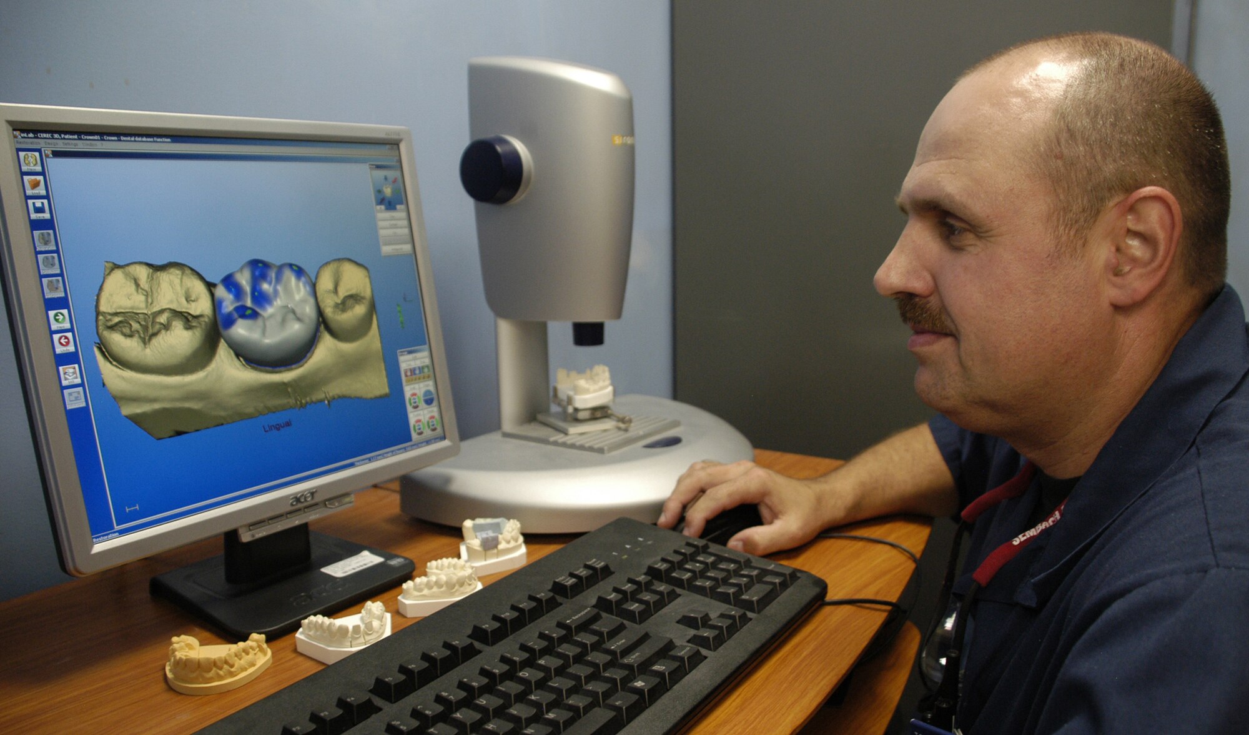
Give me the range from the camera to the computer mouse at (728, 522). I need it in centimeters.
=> I'd say 99.7 cm.
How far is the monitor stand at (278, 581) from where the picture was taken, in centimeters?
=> Maybe 86.7 cm.
